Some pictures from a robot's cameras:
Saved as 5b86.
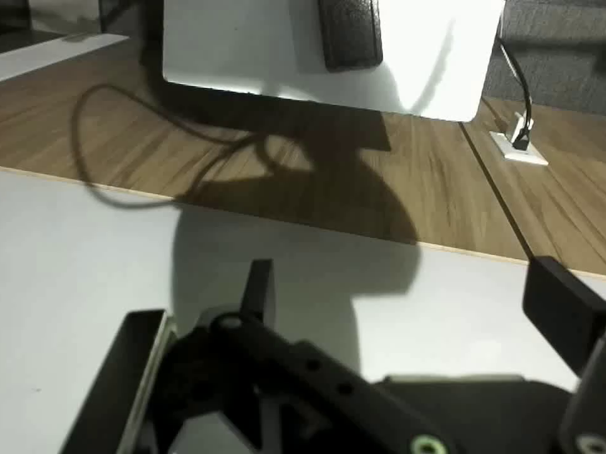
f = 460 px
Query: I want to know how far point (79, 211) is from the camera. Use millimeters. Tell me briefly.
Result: Around 555 millimeters.
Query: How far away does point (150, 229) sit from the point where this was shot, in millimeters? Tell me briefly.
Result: It's roughly 541 millimeters from the lens.
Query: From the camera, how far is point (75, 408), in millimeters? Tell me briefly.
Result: 341 millimeters or so.
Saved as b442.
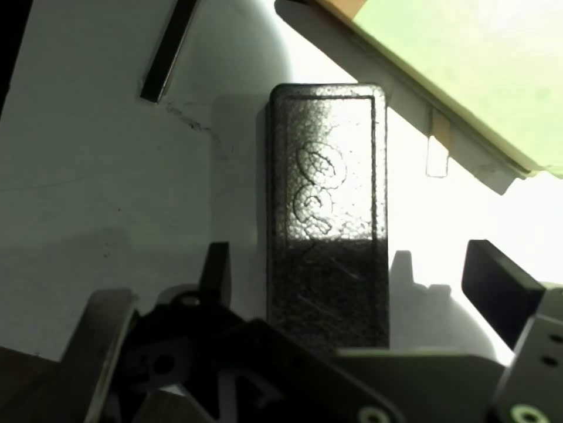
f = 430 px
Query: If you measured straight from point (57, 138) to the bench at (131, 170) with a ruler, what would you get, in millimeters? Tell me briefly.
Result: It comes to 41 millimeters.
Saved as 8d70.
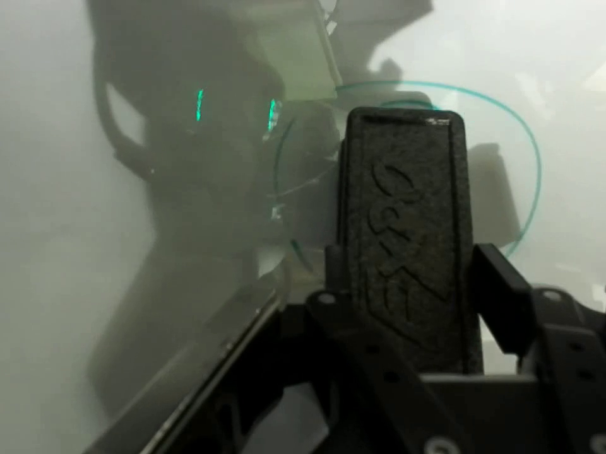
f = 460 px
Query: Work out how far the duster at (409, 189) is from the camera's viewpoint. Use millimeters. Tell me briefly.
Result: 183 millimeters, roughly.
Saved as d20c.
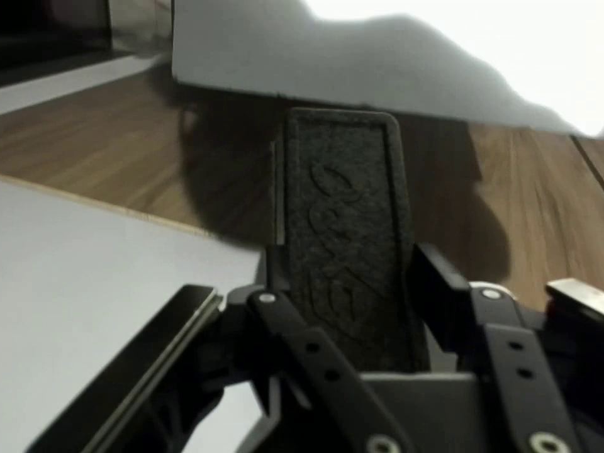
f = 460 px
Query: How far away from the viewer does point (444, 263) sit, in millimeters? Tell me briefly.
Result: I'd say 151 millimeters.
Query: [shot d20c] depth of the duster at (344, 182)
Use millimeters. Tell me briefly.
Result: The duster at (344, 182) sits about 183 millimeters away.
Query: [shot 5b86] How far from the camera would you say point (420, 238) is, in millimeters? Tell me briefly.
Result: Looks like 596 millimeters.
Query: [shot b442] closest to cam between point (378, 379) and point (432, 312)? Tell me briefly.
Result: Closer: point (378, 379)
